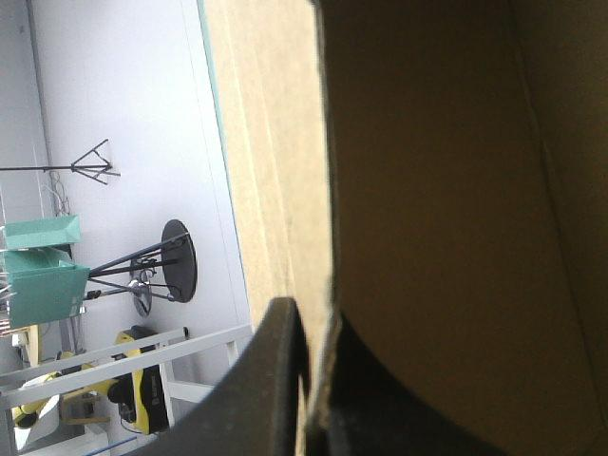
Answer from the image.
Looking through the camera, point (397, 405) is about 7.0 cm away.
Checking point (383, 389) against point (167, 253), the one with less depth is point (383, 389).
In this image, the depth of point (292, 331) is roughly 9.6 cm.
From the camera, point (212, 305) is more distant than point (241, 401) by 208.9 cm.
